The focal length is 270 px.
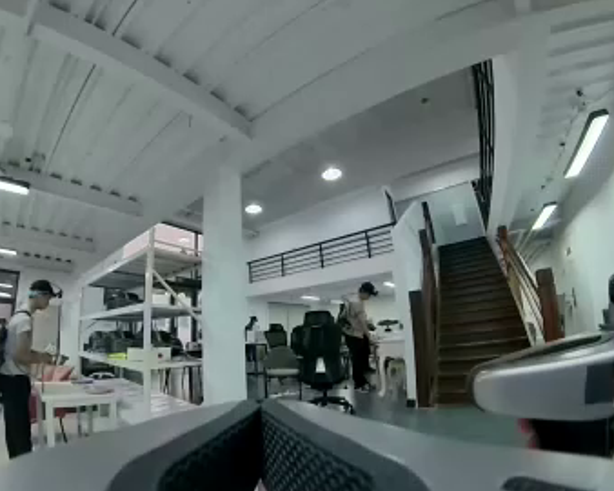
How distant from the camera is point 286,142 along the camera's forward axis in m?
2.053

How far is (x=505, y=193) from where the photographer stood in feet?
12.052

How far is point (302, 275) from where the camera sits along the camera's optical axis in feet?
25.818

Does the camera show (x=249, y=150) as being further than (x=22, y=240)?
No

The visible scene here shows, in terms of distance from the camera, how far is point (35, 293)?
144.5 centimetres

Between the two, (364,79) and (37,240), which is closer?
(364,79)

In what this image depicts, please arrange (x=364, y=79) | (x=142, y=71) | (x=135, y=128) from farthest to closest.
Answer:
(x=135, y=128) > (x=364, y=79) > (x=142, y=71)

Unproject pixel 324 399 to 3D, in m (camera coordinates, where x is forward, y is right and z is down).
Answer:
(2.796, 0.238, 1.693)

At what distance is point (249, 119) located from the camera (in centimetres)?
211.4

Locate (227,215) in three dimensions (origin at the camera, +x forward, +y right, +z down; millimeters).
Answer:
(2145, -631, -250)

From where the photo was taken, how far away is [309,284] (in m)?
7.812

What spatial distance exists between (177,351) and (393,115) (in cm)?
612.9

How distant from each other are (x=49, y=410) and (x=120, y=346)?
1077mm

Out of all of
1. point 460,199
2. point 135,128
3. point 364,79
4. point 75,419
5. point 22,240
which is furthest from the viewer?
point 460,199

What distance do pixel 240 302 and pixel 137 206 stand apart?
2.089 m

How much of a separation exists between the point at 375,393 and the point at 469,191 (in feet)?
20.793

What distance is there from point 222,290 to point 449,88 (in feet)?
19.679

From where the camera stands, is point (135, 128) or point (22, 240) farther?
point (22, 240)

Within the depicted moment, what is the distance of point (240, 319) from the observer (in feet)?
6.503

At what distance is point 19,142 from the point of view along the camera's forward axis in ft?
5.211

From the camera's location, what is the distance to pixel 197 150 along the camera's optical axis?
2.380m

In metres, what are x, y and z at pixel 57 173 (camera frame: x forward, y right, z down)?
(2.146, -2.589, -0.837)

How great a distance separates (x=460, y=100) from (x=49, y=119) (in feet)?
23.070
